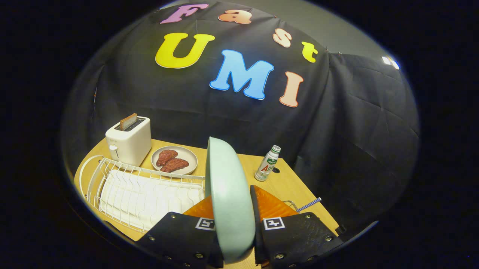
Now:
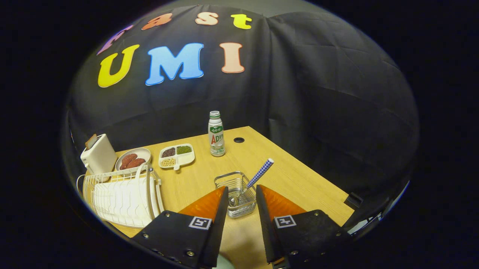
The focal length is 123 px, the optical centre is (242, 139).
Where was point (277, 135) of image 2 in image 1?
[299, 171]
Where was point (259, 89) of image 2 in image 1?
[301, 126]
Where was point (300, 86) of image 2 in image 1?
[335, 135]
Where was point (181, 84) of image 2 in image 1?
[241, 100]
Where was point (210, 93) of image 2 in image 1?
[262, 118]
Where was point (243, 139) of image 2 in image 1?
[278, 171]
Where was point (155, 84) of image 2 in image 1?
[218, 89]
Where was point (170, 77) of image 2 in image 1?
[235, 88]
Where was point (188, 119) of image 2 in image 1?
[234, 135]
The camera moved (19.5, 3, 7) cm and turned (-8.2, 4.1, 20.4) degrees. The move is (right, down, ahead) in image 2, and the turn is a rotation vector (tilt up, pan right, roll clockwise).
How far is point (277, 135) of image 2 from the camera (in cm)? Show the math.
Match in image 1: (299, 171)
Lens distortion: too large to triangulate
Estimated depth ≈ 94.5 cm
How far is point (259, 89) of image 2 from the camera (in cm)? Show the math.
Match in image 1: (301, 126)
Lens distortion: too large to triangulate
Estimated depth ≈ 84.3 cm
